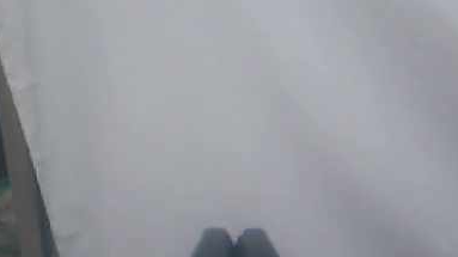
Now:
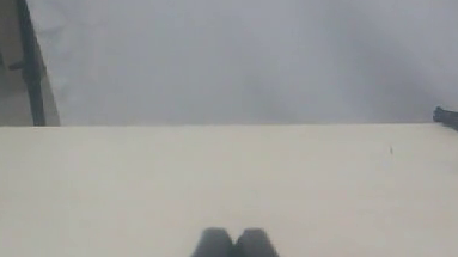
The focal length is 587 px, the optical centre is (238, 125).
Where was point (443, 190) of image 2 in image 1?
out of view
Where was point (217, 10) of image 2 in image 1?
[225, 203]
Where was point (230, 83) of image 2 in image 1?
out of view
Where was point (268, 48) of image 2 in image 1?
[278, 234]
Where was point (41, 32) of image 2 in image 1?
[60, 239]
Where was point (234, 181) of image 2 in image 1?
out of view
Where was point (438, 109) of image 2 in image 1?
out of view
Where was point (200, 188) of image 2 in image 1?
out of view
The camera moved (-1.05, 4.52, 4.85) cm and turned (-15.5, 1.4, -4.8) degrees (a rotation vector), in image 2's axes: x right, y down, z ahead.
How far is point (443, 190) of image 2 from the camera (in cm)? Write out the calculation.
In image 1: out of view, so can't triangulate
Depth by eye ≈ 59.2 cm
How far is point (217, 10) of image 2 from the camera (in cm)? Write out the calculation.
In image 1: (225, 203)
Lens distortion: small
Without the rotation = (225, 203) rotated by (15.5, -1.4, 4.8) degrees = (211, 41)
Shift in y = 41 − 10 = 31 px
Pixels from centre = 41 − 125 = -84 px
Depth = (focal length × move down − pixels from centre × move ahead) / shift = (587 × 4.52 − (-84) × 4.85) / 31 = (2653.24 − (-407.4)) / 31 = 3060.64 / 31 = 98.7 cm
